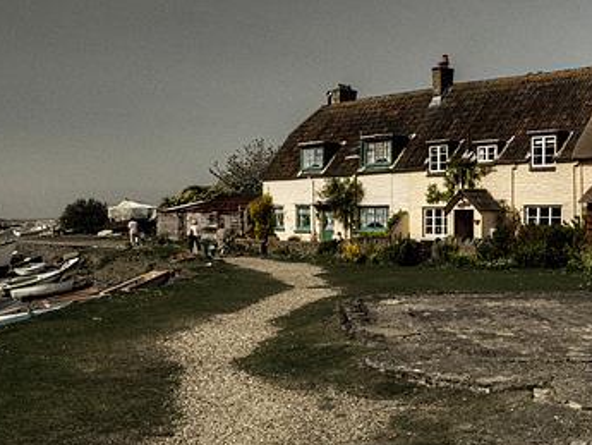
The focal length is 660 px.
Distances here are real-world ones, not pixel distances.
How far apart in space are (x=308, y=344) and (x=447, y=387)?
264cm

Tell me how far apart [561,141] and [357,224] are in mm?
7788

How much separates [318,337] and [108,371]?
2.57 m

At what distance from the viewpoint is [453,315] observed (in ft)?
31.2

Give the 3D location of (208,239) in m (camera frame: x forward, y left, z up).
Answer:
(24.93, 3.19, -0.65)

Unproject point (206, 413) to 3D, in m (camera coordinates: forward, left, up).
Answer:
(5.73, 0.76, -1.65)

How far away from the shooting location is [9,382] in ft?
23.6

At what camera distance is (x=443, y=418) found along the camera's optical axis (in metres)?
5.03

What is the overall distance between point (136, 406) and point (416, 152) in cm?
1669

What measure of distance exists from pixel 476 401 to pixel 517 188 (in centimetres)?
1331

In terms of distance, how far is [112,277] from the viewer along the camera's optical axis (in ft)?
55.8

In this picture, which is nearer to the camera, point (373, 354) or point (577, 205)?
point (373, 354)

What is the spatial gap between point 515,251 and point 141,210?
1523 centimetres

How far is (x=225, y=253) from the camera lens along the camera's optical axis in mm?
23474

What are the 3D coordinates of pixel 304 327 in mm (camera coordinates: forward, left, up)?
(9364, -136, -1497)

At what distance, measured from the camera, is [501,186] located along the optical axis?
1810 cm

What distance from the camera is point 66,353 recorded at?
8499 mm

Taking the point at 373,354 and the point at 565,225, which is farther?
the point at 565,225

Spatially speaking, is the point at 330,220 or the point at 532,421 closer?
the point at 532,421

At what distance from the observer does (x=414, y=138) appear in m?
21.8

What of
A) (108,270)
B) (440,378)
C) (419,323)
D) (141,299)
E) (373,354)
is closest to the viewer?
(440,378)

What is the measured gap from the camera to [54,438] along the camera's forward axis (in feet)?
17.6

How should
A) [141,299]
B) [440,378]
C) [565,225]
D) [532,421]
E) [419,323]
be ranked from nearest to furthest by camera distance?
1. [532,421]
2. [440,378]
3. [419,323]
4. [141,299]
5. [565,225]
